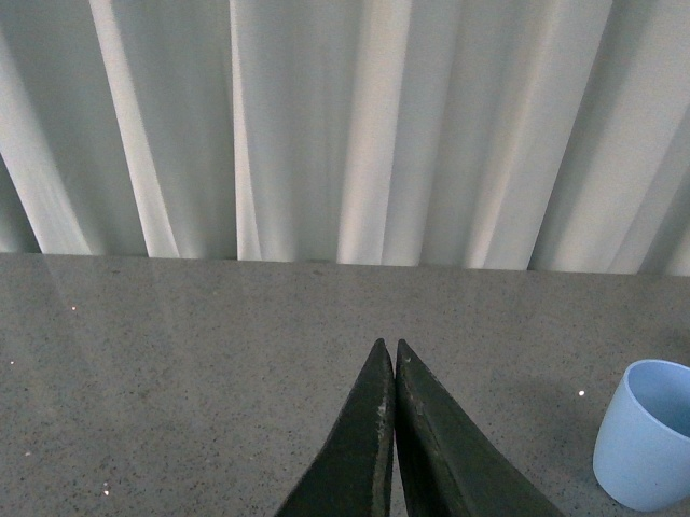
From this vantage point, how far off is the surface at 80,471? roughly 34.6 centimetres
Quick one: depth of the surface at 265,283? roughly 58.4 centimetres
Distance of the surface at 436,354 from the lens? roughly 47.8 centimetres
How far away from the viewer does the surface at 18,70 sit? roughly 48.1 centimetres
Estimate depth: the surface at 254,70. roughly 46.8 centimetres
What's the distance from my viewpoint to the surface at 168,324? roughly 50.5 centimetres
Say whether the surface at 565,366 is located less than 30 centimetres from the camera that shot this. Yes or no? no
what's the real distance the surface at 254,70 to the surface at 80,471 roughly 41.7 centimetres
